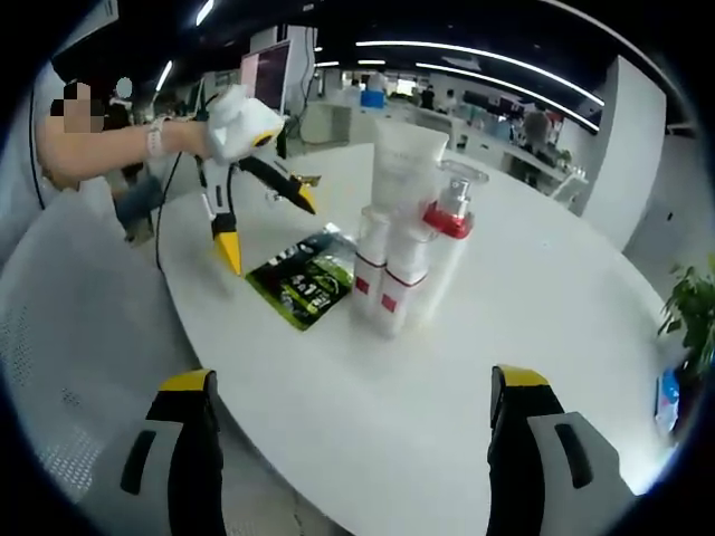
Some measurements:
Say which is more distant from the camera: the point at (494, 243) or the point at (528, 319). Reply in plain English.
=> Given the point at (494, 243) and the point at (528, 319), the farther one from the lens is the point at (494, 243).
Say which is more distant from the camera: the point at (530, 395) or the point at (179, 248). Reply in plain English.
=> Given the point at (530, 395) and the point at (179, 248), the farther one from the lens is the point at (179, 248).
Say which is more distant from the camera: the point at (352, 465) or the point at (246, 353). Reply in plain English.
=> Given the point at (352, 465) and the point at (246, 353), the farther one from the lens is the point at (246, 353).
Measure the straight-line distance from the point at (179, 248) to the point at (426, 284). Report lengths in cm. Reply in plain English.
=> Taking depth into account, the point at (179, 248) and the point at (426, 284) are 36.4 cm apart.
